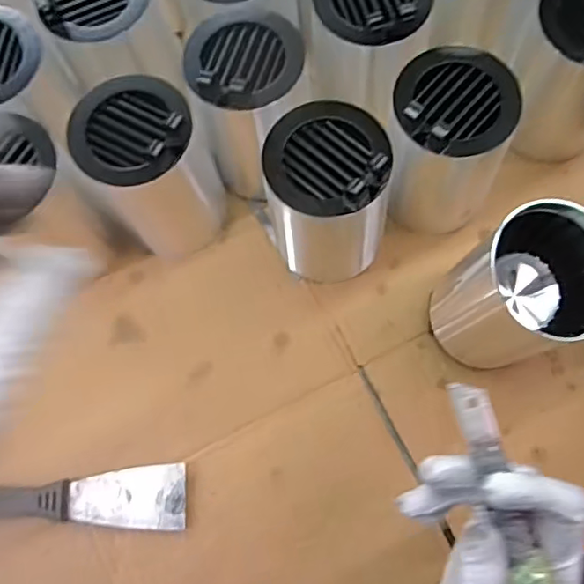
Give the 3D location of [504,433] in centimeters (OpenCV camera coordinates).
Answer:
(16.8, 11.3, 41.1)

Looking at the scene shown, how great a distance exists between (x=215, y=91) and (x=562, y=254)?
26.0cm

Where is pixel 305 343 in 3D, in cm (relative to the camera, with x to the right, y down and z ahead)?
(1.2, 4.4, 45.0)

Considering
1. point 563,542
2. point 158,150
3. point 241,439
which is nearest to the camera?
point 563,542

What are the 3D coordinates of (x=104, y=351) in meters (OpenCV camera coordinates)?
(-0.152, 0.052, 0.457)

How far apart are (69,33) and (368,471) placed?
39.5cm

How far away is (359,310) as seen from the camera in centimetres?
45.8

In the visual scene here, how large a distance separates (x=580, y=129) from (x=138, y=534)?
0.480 metres

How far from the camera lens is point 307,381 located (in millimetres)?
439

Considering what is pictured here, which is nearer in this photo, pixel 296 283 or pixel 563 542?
pixel 563 542

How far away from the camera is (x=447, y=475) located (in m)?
0.273

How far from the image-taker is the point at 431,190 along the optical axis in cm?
43.7

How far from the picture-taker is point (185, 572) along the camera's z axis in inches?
15.56

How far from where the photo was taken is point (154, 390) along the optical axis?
444 millimetres

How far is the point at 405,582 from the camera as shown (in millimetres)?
379

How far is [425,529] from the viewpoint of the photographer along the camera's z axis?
389 mm

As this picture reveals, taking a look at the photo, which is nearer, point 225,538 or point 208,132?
point 225,538

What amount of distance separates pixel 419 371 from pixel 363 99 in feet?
0.739

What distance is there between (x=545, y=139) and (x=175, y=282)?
1.102 ft

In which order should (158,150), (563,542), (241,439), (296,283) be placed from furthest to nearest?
(296,283) > (241,439) > (158,150) > (563,542)

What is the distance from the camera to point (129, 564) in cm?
40.3

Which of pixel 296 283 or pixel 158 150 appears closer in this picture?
pixel 158 150

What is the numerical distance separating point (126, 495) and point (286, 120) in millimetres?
300
